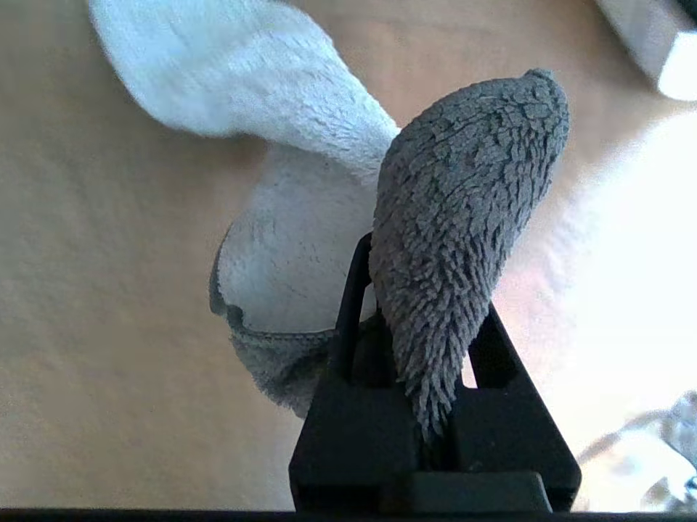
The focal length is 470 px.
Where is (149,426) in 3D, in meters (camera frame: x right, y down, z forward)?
(-0.128, 0.107, 0.305)

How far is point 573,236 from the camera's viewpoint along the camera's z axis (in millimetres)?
475

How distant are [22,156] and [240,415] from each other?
212 millimetres

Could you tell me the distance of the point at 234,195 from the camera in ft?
0.899

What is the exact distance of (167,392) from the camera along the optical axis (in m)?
0.302

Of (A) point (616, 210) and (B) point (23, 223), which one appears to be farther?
(A) point (616, 210)

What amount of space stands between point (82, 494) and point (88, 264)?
15.7cm

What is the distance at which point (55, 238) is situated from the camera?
0.236 metres

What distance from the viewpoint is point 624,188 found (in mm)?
491

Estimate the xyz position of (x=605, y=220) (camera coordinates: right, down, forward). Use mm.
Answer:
(277, -44, 496)

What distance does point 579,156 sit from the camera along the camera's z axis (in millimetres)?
430

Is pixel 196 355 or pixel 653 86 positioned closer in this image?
pixel 196 355

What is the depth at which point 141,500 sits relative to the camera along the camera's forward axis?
0.324m

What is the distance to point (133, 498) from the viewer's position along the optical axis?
0.320 meters

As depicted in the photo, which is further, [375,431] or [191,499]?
[191,499]

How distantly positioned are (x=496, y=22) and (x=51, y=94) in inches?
10.84

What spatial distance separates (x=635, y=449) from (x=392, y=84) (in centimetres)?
86.2

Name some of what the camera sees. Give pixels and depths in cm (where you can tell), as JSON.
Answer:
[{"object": "cloth", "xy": [470, 204]}, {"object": "floor", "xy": [48, 290], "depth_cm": 24.3}]
